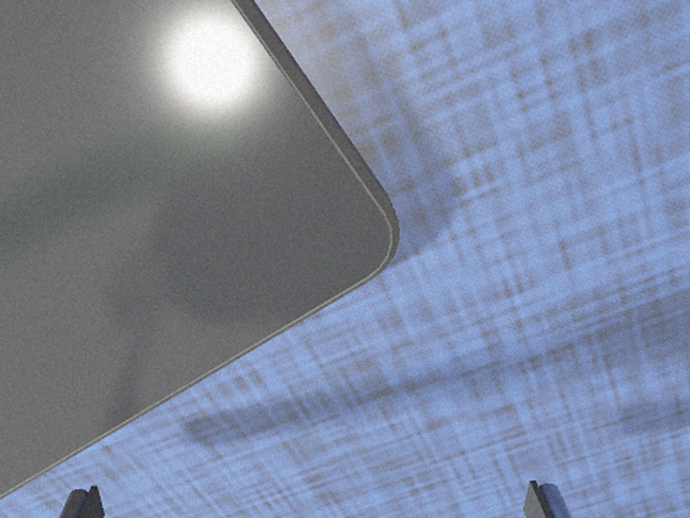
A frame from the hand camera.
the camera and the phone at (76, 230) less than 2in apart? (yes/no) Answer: no
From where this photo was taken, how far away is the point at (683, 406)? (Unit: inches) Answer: 5.3in
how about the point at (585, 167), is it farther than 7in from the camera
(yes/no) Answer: no
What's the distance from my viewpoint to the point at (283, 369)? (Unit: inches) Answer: 4.8in
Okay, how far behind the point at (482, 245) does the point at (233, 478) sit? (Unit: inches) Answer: 1.1in
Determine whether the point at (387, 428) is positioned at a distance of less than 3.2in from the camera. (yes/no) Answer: no
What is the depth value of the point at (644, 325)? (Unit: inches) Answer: 4.8in
